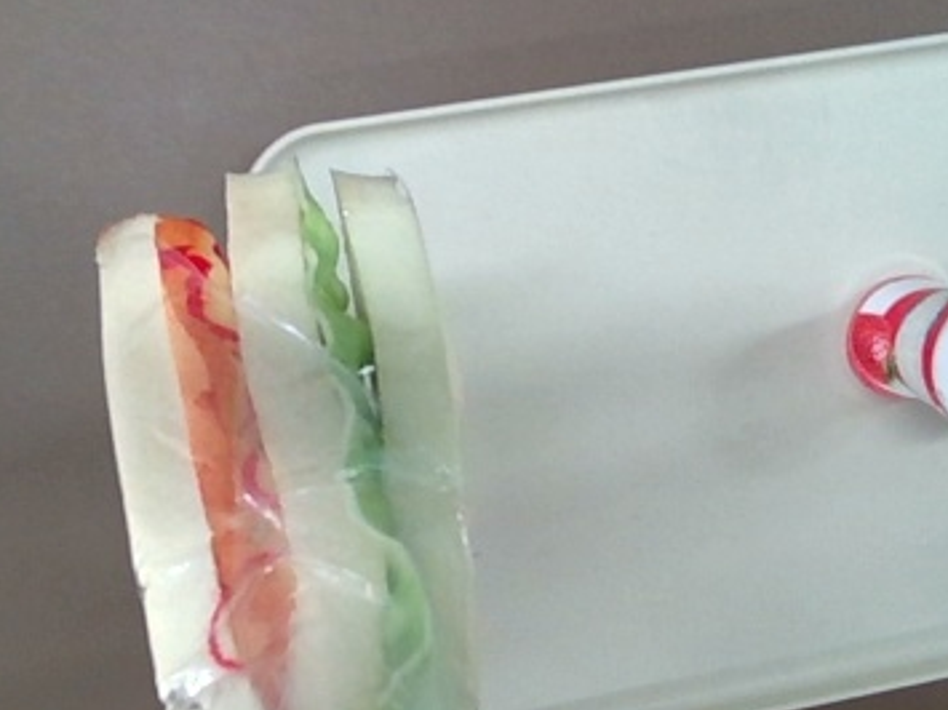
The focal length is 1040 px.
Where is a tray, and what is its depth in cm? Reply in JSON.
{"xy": [727, 535], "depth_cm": 42.6}
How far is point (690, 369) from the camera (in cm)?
41.2
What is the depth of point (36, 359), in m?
0.387
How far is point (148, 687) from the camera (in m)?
0.411
